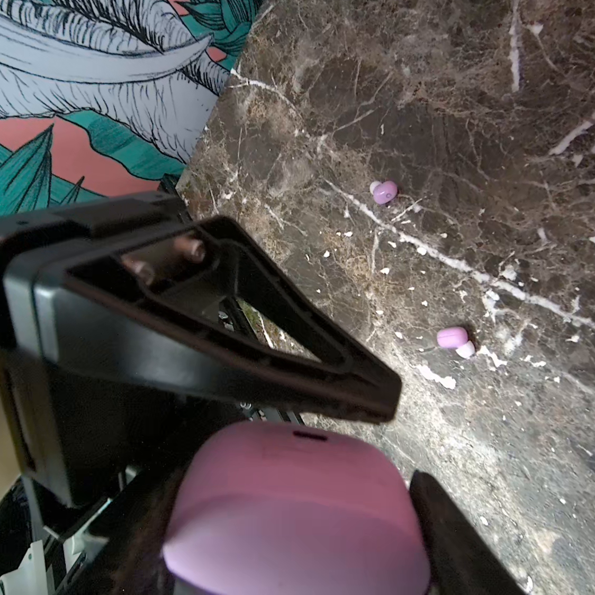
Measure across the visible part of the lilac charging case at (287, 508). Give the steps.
Physical span ≈ 5.0 cm
Endpoints: (174, 508), (412, 508)
Apparent span = 412 − 174 = 238 px
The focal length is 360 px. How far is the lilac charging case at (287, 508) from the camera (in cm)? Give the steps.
Distance = focal length × physical span ÷ apparent span = 360 × 5.0 ÷ 238 = 7.6 cm
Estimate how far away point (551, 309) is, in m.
0.238
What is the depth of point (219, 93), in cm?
58.2
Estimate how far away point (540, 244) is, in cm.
24.5
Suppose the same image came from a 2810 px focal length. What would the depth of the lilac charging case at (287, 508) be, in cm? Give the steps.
Distance = focal length × physical span ÷ apparent span = 2810 × 5.0 ÷ 238 = 59.0 cm
